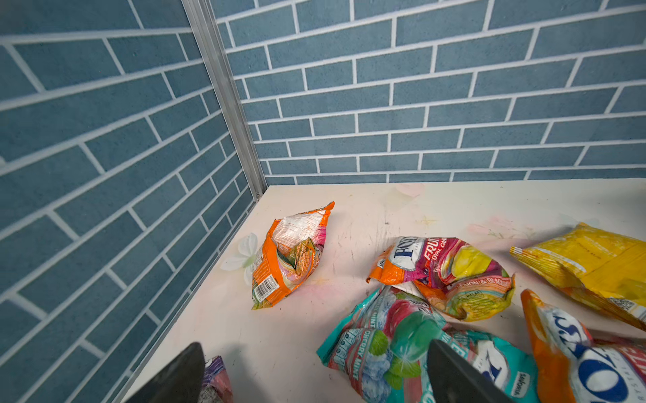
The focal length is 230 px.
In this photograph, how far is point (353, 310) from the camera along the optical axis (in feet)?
0.809

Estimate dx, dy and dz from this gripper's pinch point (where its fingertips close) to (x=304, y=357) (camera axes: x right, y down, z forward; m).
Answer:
(-0.009, 0.085, 0.146)

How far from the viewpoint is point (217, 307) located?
12.08 inches

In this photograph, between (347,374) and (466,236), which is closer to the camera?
(347,374)

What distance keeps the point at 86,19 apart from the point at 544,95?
60.5 centimetres

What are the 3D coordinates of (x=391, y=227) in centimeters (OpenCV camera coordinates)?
(12.2, 1.2, 35.7)

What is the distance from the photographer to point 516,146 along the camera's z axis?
389 mm

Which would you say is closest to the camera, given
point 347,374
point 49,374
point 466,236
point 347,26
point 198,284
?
point 347,374

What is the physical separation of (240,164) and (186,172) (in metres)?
0.151

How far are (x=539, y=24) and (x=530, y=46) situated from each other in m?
0.022

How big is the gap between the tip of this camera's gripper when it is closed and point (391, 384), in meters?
0.111

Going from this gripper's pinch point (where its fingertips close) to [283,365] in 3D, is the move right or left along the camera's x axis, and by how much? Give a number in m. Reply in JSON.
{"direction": "left", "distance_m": 0.031}

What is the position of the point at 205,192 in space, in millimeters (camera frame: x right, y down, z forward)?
(-202, -49, 419)

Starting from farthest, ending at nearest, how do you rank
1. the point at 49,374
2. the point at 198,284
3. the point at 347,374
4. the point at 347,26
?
the point at 198,284 → the point at 347,26 → the point at 49,374 → the point at 347,374

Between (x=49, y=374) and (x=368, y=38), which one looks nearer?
(x=49, y=374)

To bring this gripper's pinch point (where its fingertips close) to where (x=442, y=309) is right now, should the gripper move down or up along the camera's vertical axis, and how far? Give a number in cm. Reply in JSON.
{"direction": "down", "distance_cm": 2.4}

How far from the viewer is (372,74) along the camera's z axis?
0.386 meters

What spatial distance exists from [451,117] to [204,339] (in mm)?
492

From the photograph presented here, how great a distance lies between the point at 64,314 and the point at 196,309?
126mm

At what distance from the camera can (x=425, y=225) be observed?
347 mm

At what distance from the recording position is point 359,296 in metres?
0.282

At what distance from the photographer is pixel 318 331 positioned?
258mm

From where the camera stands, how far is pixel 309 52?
0.391 metres

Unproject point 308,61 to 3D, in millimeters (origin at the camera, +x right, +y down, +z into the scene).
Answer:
(-11, -263, 399)

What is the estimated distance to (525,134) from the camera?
0.377 metres

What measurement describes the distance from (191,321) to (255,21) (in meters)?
0.453
